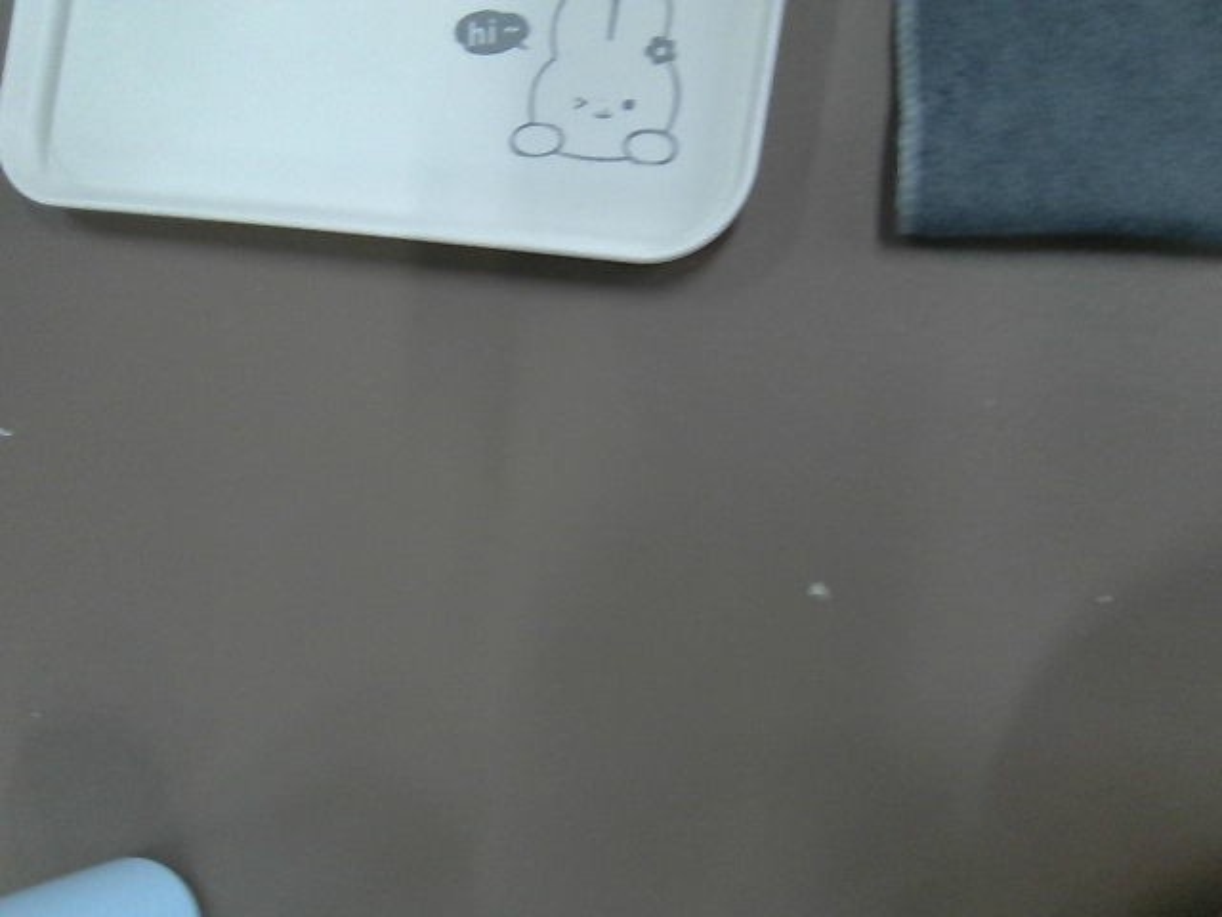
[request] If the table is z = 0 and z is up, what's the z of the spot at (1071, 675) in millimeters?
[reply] ~0 millimeters
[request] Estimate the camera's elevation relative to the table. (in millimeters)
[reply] ~297 millimeters
